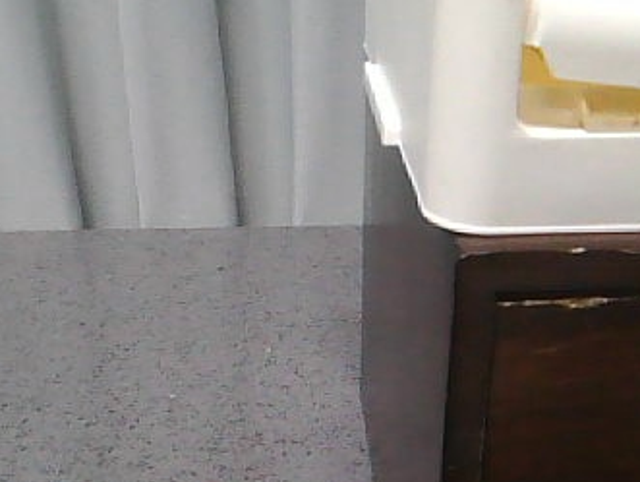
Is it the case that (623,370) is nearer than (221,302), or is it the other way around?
(623,370)

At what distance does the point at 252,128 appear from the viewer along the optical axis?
30.02 inches

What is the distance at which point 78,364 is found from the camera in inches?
23.49

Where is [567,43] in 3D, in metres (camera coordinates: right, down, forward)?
(0.062, -0.049, 0.236)

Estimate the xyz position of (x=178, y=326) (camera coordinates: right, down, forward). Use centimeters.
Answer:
(-9.3, 5.7, 63.8)

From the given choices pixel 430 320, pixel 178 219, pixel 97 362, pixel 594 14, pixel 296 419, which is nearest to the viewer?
pixel 594 14

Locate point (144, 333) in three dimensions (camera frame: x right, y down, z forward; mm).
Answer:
(-114, 61, 630)

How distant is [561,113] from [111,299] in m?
0.478

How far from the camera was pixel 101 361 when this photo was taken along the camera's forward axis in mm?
601

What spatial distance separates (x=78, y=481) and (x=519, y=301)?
31.7 cm

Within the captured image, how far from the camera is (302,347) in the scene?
61.3 centimetres

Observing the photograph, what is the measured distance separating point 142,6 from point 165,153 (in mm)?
113

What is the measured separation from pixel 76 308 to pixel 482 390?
450mm

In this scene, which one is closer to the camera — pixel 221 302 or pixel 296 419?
pixel 296 419

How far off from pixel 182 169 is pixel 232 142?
0.147ft

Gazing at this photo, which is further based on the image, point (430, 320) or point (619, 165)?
point (430, 320)

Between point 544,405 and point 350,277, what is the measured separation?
44.0 centimetres

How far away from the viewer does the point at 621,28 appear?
23.4cm

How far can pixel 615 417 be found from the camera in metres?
0.268

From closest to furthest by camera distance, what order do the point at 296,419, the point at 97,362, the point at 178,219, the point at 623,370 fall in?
the point at 623,370 → the point at 296,419 → the point at 97,362 → the point at 178,219

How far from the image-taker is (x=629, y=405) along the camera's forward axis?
0.267 m

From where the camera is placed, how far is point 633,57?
0.237 metres

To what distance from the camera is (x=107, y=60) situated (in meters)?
0.735
